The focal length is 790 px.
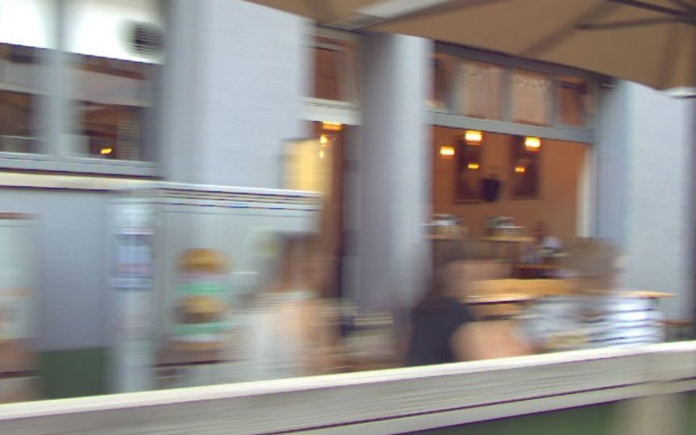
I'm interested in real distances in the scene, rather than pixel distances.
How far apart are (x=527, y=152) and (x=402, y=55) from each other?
15.7 ft

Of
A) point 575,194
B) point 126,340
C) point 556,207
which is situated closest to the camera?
point 126,340

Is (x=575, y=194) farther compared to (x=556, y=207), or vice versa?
(x=556, y=207)

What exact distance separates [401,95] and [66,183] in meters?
3.33

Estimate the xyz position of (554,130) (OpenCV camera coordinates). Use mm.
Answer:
(2253, -934, 9567)

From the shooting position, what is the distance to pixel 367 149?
7730mm

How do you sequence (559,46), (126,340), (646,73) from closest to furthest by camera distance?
(126,340)
(559,46)
(646,73)

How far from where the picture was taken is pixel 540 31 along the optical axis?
5.92m

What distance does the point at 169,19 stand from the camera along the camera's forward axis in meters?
2.81

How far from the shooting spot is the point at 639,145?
32.8ft

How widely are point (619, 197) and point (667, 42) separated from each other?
3.56 m

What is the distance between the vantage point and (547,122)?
31.1ft

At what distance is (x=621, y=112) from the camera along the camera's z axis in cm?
977

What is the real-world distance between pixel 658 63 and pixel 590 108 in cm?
317

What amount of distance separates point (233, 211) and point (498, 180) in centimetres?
713

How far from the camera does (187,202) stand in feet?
17.8

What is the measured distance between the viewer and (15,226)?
187 inches

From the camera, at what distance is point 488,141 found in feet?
40.5

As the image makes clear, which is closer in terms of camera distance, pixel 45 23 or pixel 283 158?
pixel 45 23

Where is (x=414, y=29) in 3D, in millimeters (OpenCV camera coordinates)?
(406, -1184, 5420)

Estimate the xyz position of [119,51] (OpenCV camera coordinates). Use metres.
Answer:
(-1.75, -1.22, 5.89)

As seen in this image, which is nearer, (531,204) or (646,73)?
(646,73)

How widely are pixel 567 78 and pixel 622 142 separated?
187 cm
